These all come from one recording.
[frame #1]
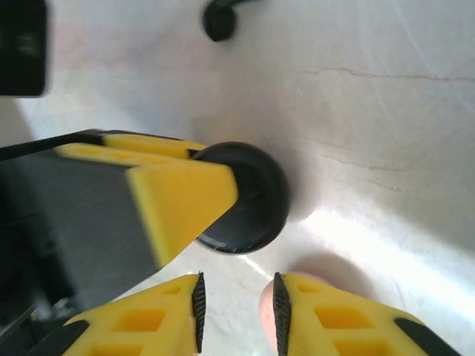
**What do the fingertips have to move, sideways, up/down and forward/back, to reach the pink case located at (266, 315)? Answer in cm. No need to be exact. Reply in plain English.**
Relative to the gripper's fingertips, the pink case located at (266, 315) is positioned 1 cm to the right, 5 cm down and 3 cm forward.

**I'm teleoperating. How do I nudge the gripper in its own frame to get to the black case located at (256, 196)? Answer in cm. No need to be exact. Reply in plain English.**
The gripper-frame move from the fingertips to the black case located at (256, 196) is 1 cm to the right, 1 cm up and 3 cm forward.

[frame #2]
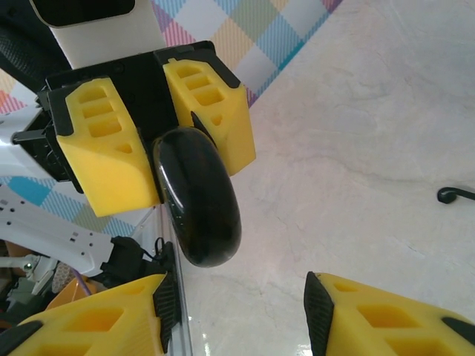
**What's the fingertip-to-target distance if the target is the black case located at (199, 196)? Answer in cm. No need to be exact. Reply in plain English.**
The distance separating the black case located at (199, 196) from the fingertips is 3 cm.

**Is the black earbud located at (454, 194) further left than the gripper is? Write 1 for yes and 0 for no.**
0

